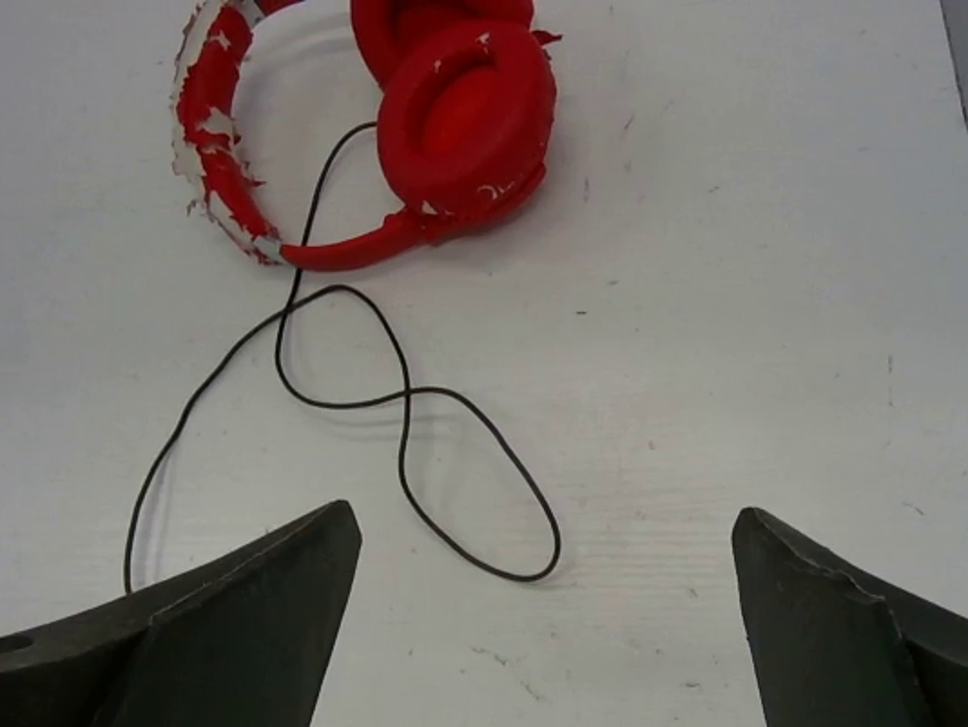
Lateral shift needed to align the end effector with the headphones?
[A] 4.7 cm to the right
[B] 4.7 cm to the left
Answer: [B] 4.7 cm to the left
Advance the TCP 10 cm along its approach direction: would it remain short of the headphones?
[A] Yes
[B] No
Answer: [A] Yes
